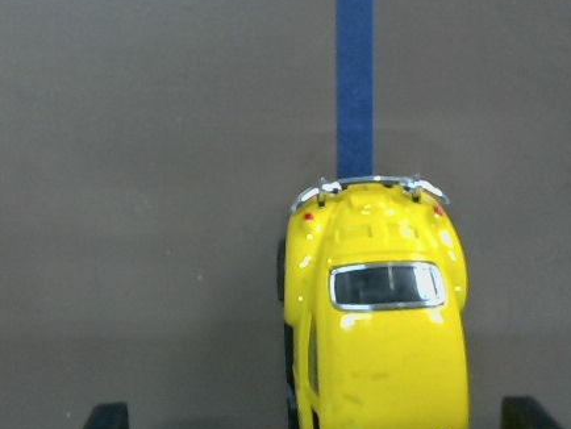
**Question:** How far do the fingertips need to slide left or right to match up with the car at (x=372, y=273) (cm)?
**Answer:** 1.3 centimetres to the right

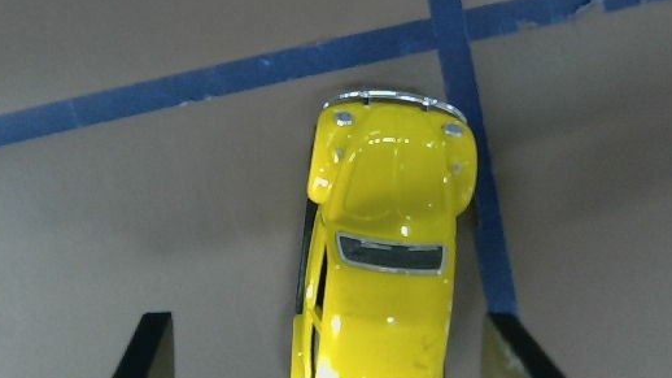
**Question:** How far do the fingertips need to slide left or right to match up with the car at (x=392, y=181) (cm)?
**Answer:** 1.9 centimetres to the right

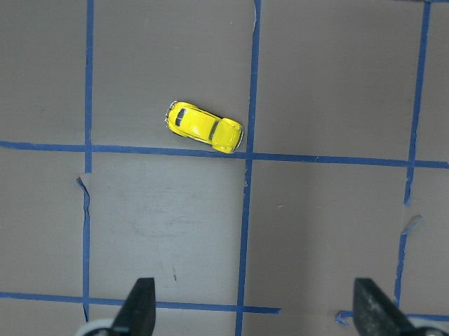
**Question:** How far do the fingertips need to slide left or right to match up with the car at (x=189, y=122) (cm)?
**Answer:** 6.3 centimetres to the left

